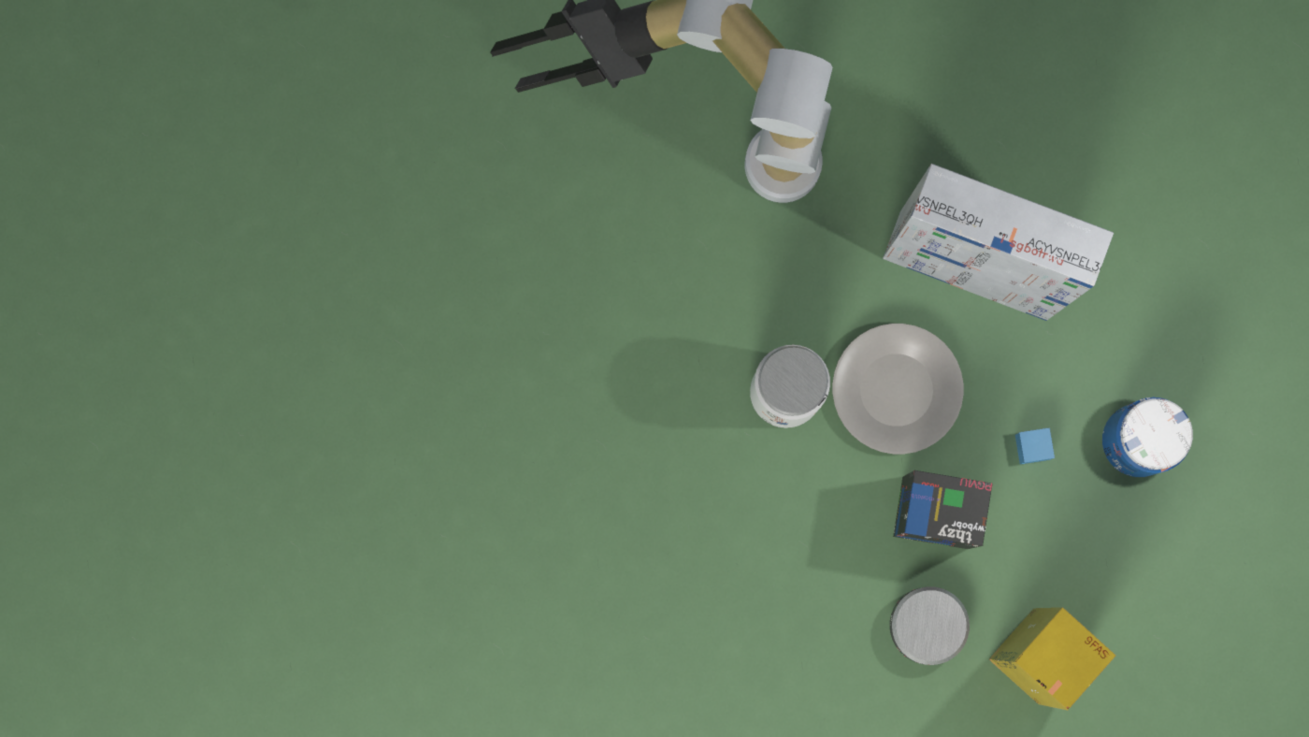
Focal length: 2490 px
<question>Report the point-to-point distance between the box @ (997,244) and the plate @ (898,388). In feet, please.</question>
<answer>1.1</answer>
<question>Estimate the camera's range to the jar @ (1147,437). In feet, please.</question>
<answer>8.7</answer>
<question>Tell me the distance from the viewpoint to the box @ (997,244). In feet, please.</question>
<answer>8.2</answer>
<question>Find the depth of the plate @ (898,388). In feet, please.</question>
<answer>9.1</answer>
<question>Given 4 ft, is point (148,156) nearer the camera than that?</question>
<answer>nope</answer>
